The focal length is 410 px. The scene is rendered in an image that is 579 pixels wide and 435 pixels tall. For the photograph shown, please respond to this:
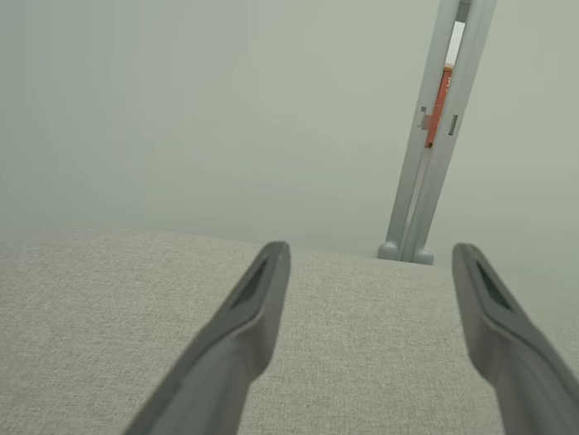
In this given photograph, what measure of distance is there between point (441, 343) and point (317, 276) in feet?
0.45

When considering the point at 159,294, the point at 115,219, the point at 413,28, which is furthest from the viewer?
the point at 115,219

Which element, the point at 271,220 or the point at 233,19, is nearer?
the point at 233,19

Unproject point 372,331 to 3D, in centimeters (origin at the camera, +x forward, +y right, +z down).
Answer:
(32.4, 6.8, 9.4)

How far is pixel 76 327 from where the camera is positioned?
1.023 feet

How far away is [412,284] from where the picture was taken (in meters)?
0.41

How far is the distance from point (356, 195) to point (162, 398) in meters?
0.70

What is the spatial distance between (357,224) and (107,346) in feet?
1.78

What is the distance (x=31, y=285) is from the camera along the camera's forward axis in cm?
35.9

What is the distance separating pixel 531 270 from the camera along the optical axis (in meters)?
0.76

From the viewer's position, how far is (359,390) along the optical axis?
266mm

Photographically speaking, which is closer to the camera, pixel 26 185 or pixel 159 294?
pixel 159 294

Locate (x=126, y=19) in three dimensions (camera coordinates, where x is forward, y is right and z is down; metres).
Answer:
(0.660, -0.241, -0.297)

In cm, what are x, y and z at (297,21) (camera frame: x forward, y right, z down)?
(64.0, 1.4, -30.2)

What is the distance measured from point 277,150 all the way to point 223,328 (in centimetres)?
65.7

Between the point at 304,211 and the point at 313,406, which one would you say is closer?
the point at 313,406

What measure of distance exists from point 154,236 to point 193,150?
0.30 meters

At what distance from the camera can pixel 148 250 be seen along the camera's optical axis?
428 millimetres

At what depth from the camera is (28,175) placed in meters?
0.77

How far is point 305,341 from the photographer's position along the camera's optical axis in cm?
30.8

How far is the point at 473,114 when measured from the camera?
65.8 cm

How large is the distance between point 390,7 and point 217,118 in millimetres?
329

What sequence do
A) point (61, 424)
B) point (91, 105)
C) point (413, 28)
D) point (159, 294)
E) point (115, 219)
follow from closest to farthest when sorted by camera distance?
point (61, 424) → point (159, 294) → point (413, 28) → point (91, 105) → point (115, 219)
